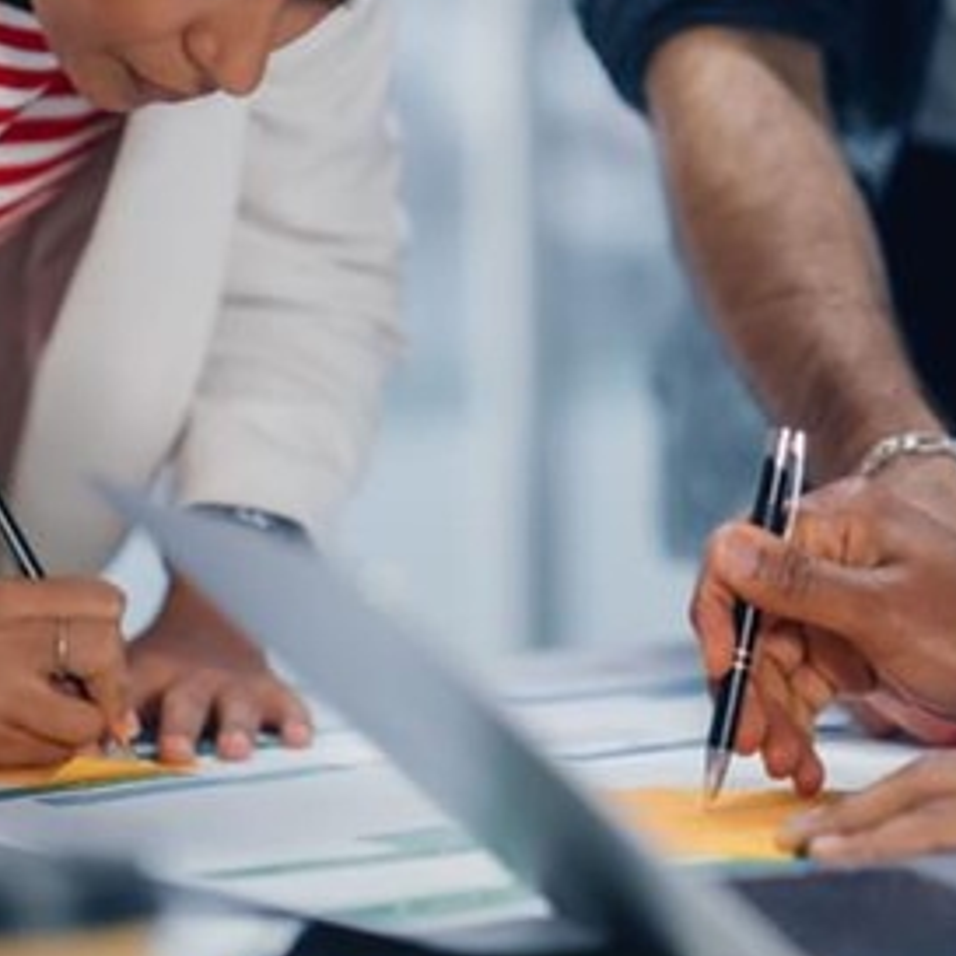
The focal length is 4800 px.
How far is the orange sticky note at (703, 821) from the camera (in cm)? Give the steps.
Opposite edges: (614, 802), (816, 805)
Real size ~ 11.0 cm
Apparent size = sqrt((816 - 614)**2 + (805 - 802)**2) = 202 px
Distance = focal length * real size / apparent size = 4800 * 11.0 / 202 = 261.4 cm
